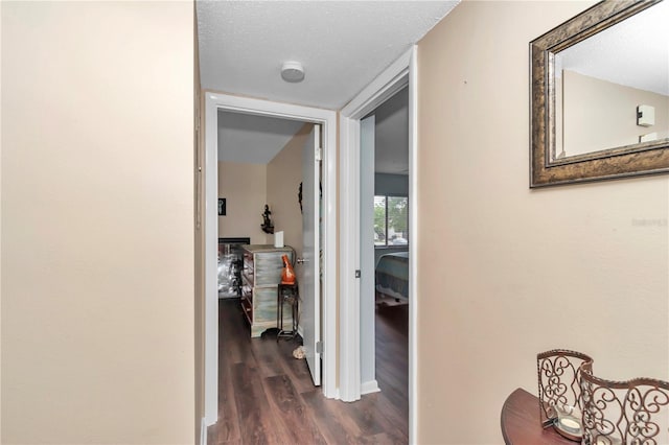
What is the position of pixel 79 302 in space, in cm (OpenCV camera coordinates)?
(-86, 27, 107)

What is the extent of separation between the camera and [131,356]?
3.67 feet

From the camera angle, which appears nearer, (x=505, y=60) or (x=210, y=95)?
(x=505, y=60)

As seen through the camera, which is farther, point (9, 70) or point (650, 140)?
point (9, 70)

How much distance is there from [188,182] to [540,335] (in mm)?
1305

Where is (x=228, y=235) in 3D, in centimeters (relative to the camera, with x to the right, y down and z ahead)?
(-180, 22, 537)

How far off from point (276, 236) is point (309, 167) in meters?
1.54

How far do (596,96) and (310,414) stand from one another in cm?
230

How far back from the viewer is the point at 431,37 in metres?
1.46

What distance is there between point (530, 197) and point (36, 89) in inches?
65.3

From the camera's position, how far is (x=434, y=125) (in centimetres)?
146

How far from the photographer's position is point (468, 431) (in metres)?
1.28

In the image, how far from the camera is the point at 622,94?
81 cm

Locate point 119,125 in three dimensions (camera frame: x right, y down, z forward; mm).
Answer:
(-746, -336, 1096)

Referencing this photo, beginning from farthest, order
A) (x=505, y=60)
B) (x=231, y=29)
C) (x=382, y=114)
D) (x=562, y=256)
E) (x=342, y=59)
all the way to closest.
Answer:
(x=382, y=114) → (x=342, y=59) → (x=231, y=29) → (x=505, y=60) → (x=562, y=256)

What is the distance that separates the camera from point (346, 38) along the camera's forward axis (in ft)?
4.94

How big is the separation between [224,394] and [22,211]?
1955mm

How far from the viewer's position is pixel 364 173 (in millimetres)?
2471

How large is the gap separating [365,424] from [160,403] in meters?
1.43

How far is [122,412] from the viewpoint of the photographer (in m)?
1.12

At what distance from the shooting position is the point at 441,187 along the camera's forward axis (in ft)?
4.65

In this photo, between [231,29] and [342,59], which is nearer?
[231,29]

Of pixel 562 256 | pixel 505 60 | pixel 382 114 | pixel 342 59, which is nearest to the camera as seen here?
pixel 562 256
